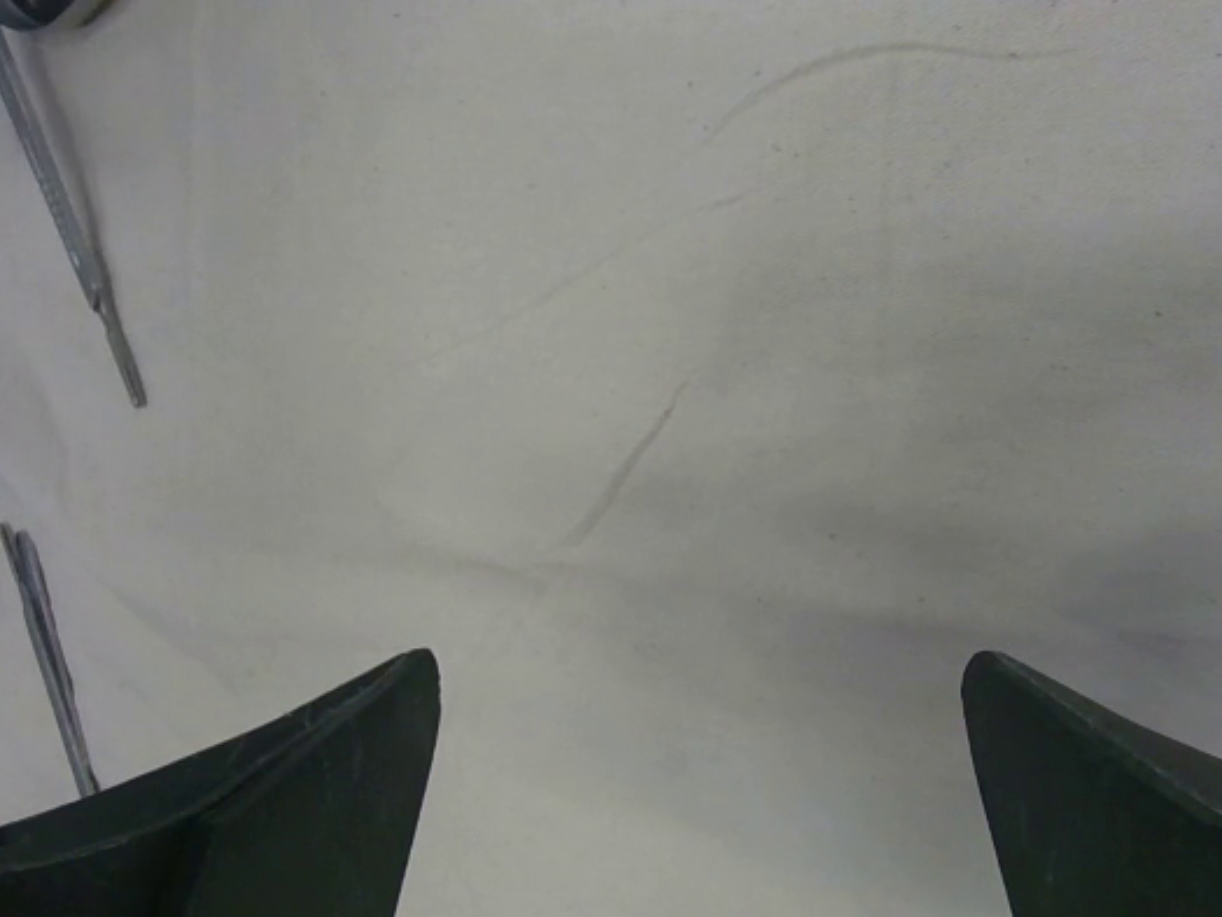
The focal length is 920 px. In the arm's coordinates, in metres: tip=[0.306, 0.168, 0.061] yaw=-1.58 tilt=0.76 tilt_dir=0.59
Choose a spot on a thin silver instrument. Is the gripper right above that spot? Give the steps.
Thin silver instrument: pixel (75, 236)
Where the gripper would land: (812, 597)
Gap right in the image ≈ -0.231 m
Gap up in the image ≈ 0.079 m
Image right, in the arm's axes = (cos(yaw), sin(yaw)) = (cos(-1.58), sin(-1.58)) = (-0.009, -1.000)
Image up, in the arm's axes = (-sin(yaw), cos(yaw)) = (1.000, -0.009)
Move = gap right × image right + gap up × image up = -0.231 × (-0.009, -1.000) + 0.079 × (1.000, -0.009) = (0.081, 0.230) m
Goal = tip + move = (0.306, 0.168) + (0.081, 0.230) = (0.387, 0.398) m
Distance to move = √(0.081² + 0.230²) = 0.244 m
Lined up (within 0.02 m)? 0.244 ≥ 0.02, so no
